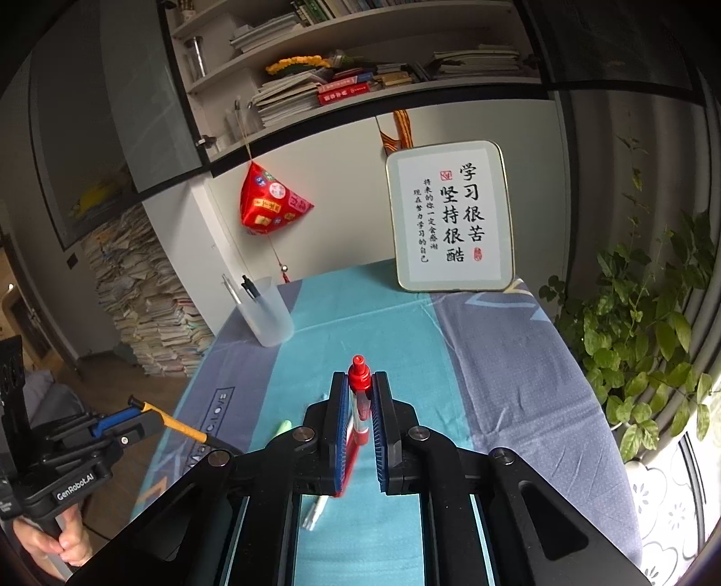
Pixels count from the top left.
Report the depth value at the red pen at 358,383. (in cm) 11 centimetres.
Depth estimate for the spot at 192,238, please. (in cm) About 73 centimetres from the camera.
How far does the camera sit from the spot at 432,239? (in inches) Roughly 16 inches.
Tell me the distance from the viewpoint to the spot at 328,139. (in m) About 0.61 metres from the camera.
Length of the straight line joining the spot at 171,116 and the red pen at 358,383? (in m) 0.88 metres or so.
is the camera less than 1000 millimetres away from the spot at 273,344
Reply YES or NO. YES
